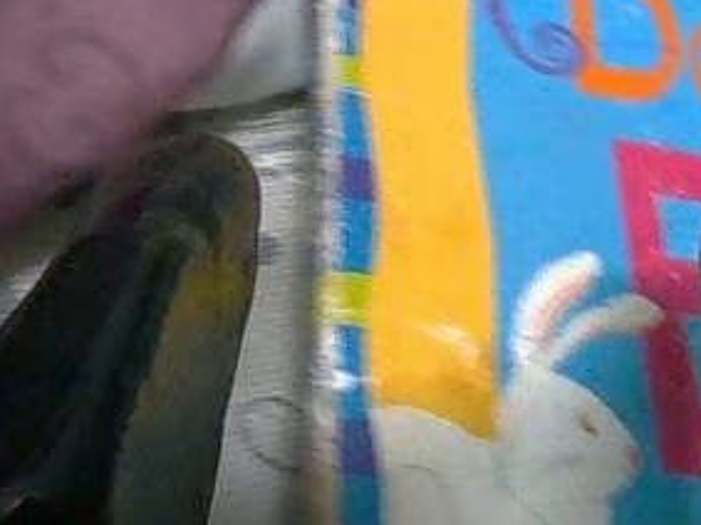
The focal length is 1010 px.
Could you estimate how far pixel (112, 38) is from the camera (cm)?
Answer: 10.0 centimeters
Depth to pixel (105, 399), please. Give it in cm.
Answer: 6.7 centimeters
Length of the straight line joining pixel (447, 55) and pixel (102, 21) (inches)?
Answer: 1.7 inches
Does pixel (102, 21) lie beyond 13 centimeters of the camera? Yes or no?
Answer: no
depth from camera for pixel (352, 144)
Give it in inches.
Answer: 4.5 inches
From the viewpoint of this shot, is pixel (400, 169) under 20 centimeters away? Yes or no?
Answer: yes
